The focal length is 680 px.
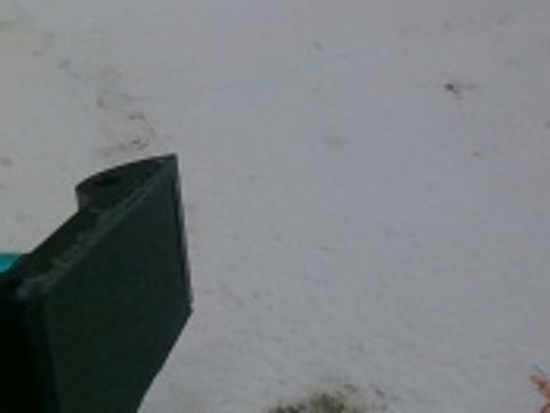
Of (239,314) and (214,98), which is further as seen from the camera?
(214,98)

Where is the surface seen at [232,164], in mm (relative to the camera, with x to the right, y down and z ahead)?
(-12, -13, 211)

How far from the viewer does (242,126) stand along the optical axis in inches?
8.97

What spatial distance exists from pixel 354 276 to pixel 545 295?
50 millimetres

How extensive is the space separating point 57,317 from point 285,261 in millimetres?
113

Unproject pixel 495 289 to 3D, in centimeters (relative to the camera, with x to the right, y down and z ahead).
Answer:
(5.8, 2.2, 17.2)

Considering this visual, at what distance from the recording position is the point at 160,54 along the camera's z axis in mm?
265

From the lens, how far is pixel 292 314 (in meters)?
0.165

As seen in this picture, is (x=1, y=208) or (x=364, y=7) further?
(x=364, y=7)

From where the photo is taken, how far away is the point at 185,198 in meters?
0.199

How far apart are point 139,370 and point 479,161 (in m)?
0.159

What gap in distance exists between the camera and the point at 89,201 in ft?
0.288

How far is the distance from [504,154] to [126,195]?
16.3 cm

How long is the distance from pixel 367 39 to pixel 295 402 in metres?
0.180

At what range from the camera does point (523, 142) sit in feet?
0.742

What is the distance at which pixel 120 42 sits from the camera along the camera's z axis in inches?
10.67

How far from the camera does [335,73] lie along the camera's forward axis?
0.259 metres

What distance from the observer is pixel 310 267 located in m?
0.178

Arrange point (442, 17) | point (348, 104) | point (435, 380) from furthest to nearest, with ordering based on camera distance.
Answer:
point (442, 17) > point (348, 104) > point (435, 380)

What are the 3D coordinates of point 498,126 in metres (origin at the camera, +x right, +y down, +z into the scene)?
(0.080, -0.029, 0.233)

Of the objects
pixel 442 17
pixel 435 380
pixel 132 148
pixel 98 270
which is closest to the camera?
pixel 98 270

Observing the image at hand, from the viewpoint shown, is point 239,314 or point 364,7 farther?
point 364,7
